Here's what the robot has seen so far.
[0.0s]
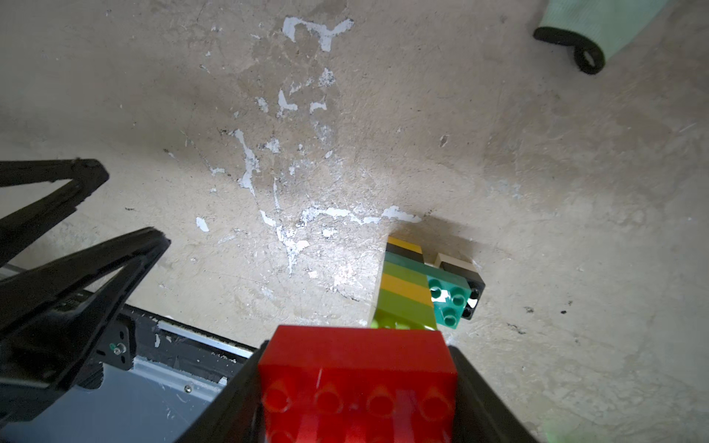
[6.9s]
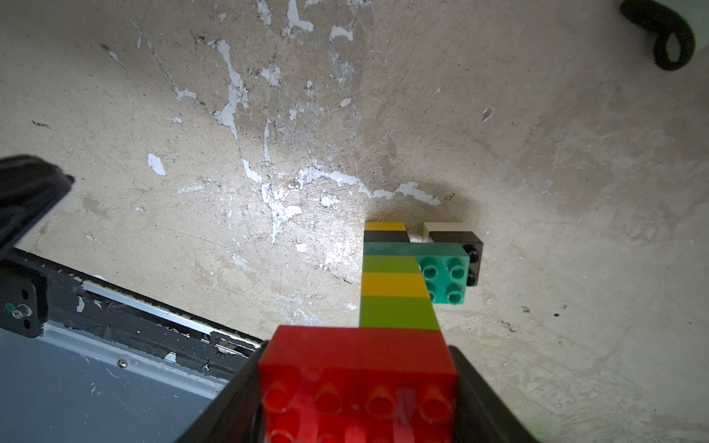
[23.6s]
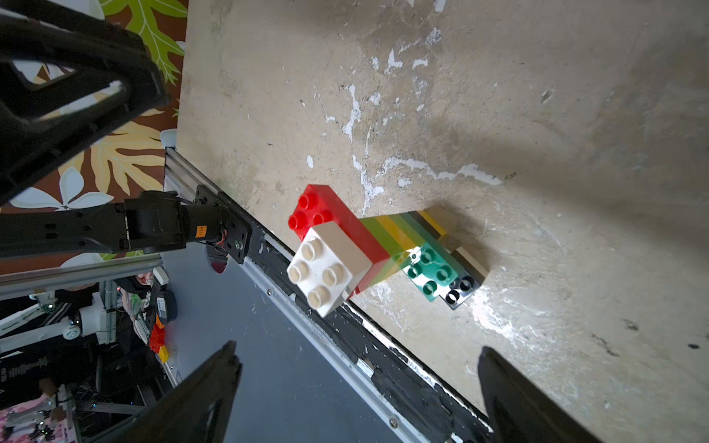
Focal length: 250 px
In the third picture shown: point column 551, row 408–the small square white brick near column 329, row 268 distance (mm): 86
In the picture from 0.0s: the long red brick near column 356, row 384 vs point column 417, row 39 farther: point column 417, row 39
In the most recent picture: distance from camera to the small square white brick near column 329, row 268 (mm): 118
